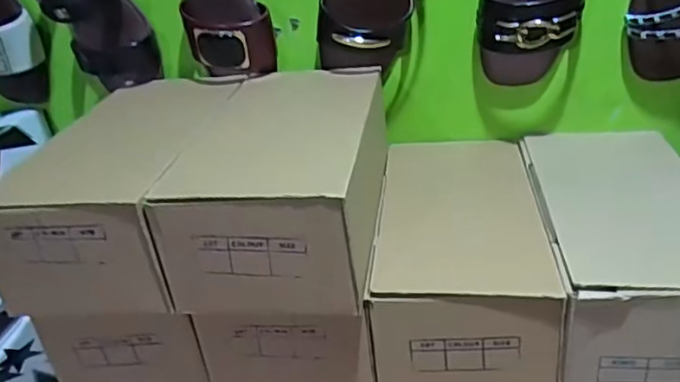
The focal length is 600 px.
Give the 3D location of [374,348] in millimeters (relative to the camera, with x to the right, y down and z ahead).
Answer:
(26, 121, 460)

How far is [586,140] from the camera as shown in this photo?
0.627 m

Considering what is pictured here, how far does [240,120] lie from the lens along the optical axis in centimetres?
55.5

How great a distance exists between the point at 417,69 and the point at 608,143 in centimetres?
21.2

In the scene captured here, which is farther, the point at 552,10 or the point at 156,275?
the point at 552,10

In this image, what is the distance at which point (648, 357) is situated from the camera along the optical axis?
16.86 inches

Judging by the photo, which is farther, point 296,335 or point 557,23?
point 557,23

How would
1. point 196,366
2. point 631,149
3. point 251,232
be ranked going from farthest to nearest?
point 631,149 → point 196,366 → point 251,232

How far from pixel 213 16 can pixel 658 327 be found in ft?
1.581

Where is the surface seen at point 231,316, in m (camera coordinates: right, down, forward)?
(-0.083, 0.097, 0.459)

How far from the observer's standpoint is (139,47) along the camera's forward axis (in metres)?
0.643

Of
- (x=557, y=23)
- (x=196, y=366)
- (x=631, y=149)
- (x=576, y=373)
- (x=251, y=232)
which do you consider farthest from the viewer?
(x=631, y=149)

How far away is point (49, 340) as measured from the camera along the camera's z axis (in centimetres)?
49.4

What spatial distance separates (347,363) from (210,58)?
0.322 m

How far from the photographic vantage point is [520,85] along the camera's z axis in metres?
0.621

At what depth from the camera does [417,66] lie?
0.628 metres

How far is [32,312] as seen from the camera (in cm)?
47.1

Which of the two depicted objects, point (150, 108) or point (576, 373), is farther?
point (150, 108)

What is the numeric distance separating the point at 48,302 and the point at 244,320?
0.155 m

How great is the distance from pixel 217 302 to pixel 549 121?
40.0 cm

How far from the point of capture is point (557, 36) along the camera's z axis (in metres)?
0.545

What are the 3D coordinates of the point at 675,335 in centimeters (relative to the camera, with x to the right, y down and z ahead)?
(23.1, 10.0, 41.2)

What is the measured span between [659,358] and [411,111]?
341 mm
